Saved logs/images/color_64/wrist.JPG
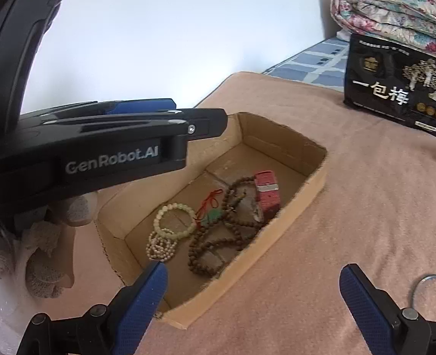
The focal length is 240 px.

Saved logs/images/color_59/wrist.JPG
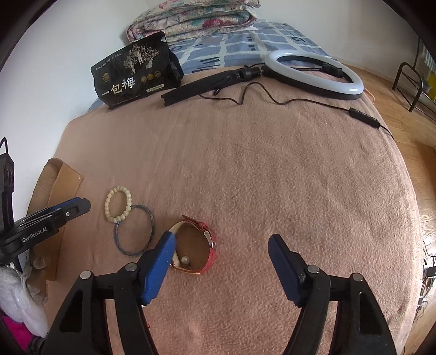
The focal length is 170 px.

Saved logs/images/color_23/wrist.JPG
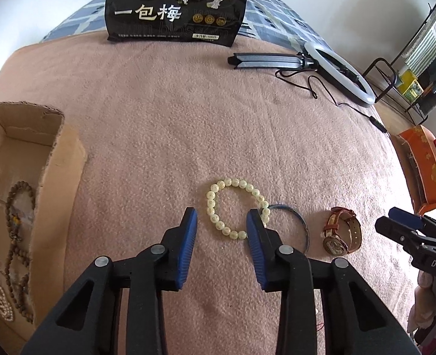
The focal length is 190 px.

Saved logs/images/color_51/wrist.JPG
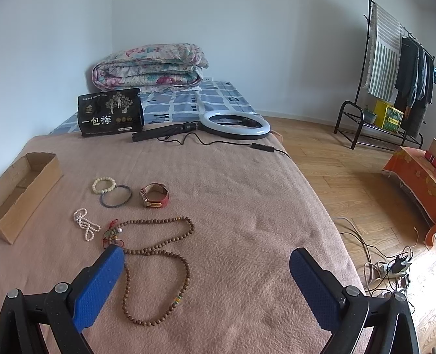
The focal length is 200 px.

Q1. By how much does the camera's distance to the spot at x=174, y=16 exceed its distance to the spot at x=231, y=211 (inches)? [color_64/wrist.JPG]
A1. 4.4 inches

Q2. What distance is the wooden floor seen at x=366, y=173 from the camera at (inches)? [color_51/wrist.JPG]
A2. 47.8 inches

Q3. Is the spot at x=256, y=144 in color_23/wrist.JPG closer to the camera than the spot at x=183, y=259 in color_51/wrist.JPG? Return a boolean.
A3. True

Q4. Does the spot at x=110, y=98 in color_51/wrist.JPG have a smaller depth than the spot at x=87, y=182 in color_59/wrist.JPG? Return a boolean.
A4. False

